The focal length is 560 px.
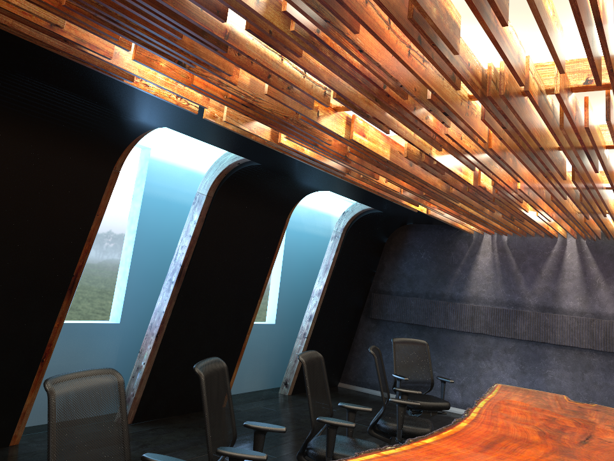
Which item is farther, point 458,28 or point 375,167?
point 375,167

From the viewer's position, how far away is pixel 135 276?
7291mm

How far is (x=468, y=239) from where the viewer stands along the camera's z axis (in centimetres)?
987

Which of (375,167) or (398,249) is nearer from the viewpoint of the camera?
(375,167)

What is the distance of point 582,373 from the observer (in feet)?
28.6

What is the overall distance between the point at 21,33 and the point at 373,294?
8.57 meters

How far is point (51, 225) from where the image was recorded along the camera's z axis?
5.11m

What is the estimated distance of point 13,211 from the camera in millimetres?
4784

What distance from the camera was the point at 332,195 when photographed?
11357 mm

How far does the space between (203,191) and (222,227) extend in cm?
56

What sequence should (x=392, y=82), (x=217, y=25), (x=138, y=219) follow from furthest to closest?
(x=138, y=219) > (x=392, y=82) > (x=217, y=25)

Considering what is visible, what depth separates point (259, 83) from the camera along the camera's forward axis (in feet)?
12.3

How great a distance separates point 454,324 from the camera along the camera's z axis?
981 cm

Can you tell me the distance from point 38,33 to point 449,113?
2480mm

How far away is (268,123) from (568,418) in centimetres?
401

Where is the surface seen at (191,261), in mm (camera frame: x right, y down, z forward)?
(-1356, 354, 6699)

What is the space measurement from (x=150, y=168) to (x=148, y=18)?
498cm

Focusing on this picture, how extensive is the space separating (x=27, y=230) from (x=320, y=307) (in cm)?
542

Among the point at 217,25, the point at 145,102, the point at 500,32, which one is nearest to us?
the point at 500,32

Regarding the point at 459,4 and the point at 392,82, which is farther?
the point at 459,4

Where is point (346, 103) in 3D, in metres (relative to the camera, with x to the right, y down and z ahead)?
(0.25, -0.80, 3.50)

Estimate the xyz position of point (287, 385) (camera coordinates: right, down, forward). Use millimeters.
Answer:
(-319, 2483, 9512)

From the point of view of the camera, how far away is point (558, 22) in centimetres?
249
